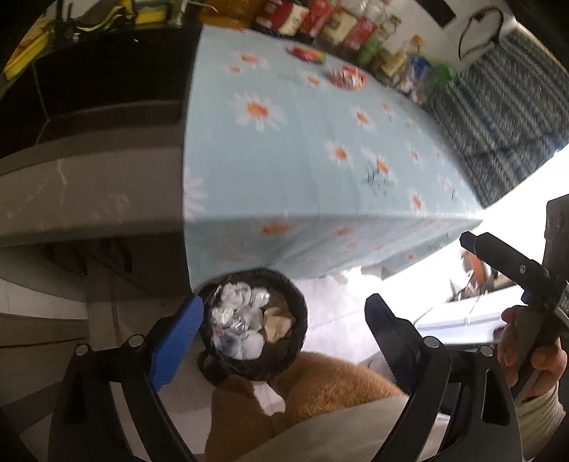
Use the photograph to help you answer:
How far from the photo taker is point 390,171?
269mm

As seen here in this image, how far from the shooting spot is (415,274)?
1562mm

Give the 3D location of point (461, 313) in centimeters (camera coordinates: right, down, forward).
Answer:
(119.5, 52.1, 107.3)

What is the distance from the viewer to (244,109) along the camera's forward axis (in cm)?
19.3

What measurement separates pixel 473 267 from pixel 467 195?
2.398 m

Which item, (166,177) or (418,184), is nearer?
(166,177)

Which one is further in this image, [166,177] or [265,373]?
[265,373]

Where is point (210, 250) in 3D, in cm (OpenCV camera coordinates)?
(-7.5, 1.3, 21.2)

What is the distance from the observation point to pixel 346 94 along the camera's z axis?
12.25 inches

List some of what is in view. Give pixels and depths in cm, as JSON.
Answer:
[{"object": "trash bin", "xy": [254, 325], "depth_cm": 51.6}, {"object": "tan wad", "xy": [279, 322], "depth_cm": 51.2}]

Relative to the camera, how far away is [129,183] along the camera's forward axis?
126mm

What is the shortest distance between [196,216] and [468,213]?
0.599m

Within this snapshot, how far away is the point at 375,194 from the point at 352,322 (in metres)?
1.154

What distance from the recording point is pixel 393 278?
1435 millimetres

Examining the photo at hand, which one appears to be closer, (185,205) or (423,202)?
(185,205)

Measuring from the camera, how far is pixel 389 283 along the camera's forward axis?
140.3 centimetres

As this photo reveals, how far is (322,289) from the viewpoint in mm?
1183

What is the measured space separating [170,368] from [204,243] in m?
0.129
